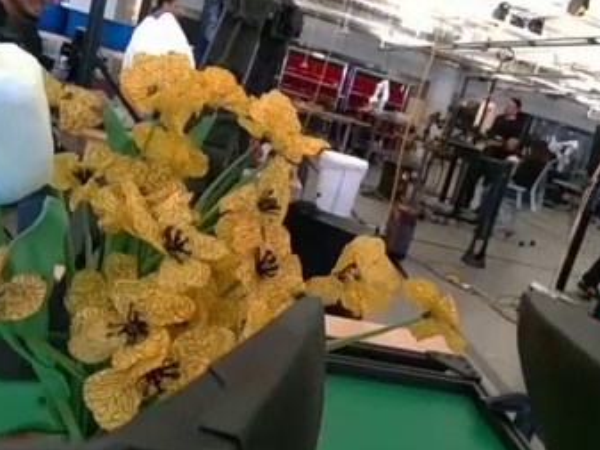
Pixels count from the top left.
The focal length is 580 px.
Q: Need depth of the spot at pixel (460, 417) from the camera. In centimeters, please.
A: Approx. 67.3 centimeters.
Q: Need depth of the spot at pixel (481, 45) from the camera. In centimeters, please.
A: Approx. 500.1 centimeters.
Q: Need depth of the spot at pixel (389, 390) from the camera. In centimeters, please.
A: Approx. 69.7 centimeters.
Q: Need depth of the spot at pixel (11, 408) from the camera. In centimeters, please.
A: Approx. 51.6 centimeters.
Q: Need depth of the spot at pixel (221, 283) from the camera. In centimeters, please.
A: Approx. 20.8 centimeters.
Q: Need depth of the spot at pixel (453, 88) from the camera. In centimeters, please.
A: Approx. 510.5 centimeters.
